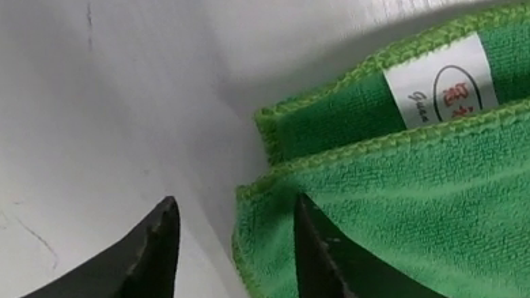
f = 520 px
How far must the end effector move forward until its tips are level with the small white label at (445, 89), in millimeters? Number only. 14
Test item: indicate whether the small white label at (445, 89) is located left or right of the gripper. right
